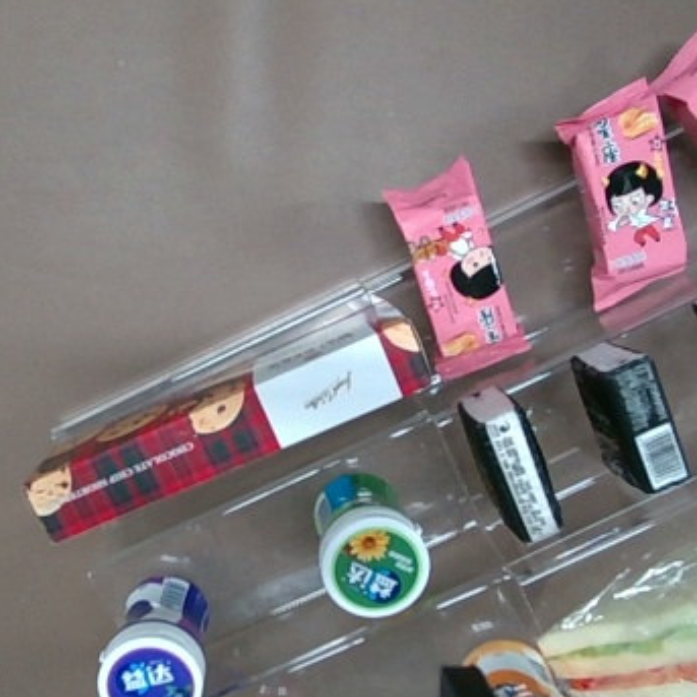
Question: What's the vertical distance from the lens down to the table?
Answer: approx. 54.2 cm

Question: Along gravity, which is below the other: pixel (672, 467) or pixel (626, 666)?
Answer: pixel (672, 467)

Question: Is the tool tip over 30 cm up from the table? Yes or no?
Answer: yes

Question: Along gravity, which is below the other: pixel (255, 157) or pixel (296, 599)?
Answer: pixel (255, 157)

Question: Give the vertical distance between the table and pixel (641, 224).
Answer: approx. 6.9 cm

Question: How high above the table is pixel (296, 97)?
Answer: approx. 0.0 cm

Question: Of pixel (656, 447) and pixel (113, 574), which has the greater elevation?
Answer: pixel (656, 447)

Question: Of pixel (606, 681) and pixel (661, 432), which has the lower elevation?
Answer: pixel (661, 432)

